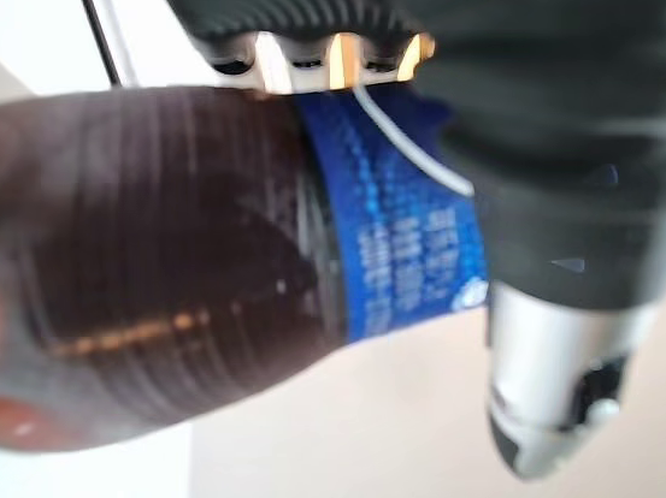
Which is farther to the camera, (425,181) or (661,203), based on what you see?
(425,181)

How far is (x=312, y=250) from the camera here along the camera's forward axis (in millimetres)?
86

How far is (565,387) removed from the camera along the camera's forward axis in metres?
0.068

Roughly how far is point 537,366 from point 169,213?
78 millimetres

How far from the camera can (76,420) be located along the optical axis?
82 millimetres

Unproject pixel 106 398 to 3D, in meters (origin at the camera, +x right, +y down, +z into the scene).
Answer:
(-0.046, 0.031, 0.080)

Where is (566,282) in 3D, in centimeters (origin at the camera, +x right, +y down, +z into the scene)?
(3.8, 0.5, 5.8)

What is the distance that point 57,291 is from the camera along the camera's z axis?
0.073 meters

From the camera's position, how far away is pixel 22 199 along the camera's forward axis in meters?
0.075

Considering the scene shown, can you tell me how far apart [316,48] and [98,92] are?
0.056 metres

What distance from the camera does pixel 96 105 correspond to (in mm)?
86

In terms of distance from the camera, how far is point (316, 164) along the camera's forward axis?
0.296ft

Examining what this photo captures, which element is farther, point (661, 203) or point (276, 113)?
point (276, 113)

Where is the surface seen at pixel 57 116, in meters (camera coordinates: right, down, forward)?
(-0.057, -0.028, 0.084)

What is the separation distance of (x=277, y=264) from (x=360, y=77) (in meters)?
0.084

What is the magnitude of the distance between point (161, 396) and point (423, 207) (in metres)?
0.072

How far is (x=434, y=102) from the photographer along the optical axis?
0.095 metres

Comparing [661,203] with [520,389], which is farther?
[520,389]

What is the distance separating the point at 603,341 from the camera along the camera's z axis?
6.2cm

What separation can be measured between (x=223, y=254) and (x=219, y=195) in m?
0.013
